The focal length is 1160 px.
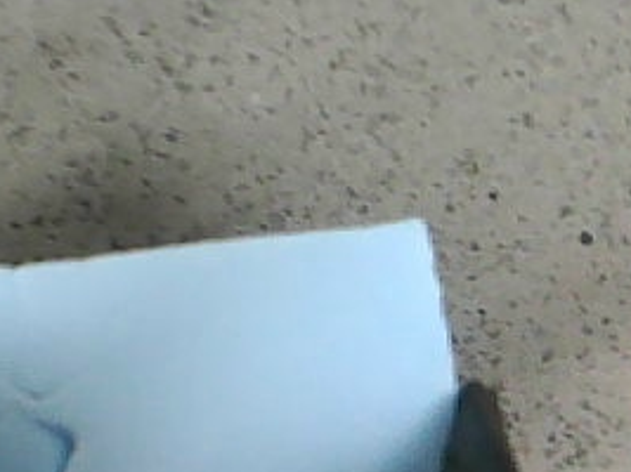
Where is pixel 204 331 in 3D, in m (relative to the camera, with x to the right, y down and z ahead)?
(-0.011, 0.010, 0.119)

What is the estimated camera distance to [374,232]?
12.5cm

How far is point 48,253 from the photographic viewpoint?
236 mm

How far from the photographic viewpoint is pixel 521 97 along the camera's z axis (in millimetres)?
264

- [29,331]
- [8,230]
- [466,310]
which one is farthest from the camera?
[466,310]

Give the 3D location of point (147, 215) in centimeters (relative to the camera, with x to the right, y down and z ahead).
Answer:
(-3.5, -0.4, 24.2)

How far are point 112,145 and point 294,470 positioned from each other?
5.35 inches

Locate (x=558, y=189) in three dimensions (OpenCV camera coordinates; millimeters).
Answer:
(53, -10, 264)

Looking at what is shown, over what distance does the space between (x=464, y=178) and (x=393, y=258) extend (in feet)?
0.449

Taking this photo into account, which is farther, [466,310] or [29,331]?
[466,310]

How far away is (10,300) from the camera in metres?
0.115

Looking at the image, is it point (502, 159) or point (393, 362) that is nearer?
point (393, 362)

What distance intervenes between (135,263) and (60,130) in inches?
5.06

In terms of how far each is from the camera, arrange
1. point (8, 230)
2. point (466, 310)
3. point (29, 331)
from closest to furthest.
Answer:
point (29, 331) → point (8, 230) → point (466, 310)

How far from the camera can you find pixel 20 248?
0.770ft

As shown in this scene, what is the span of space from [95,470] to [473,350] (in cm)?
15.0

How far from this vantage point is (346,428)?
12.2 cm

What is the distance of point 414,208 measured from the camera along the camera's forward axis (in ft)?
0.838

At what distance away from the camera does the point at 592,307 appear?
26.2 cm

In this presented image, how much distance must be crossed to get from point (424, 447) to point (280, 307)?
0.021m

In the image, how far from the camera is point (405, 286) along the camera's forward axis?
12.5 cm

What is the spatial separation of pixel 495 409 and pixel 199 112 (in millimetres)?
142

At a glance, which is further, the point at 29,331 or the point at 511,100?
the point at 511,100
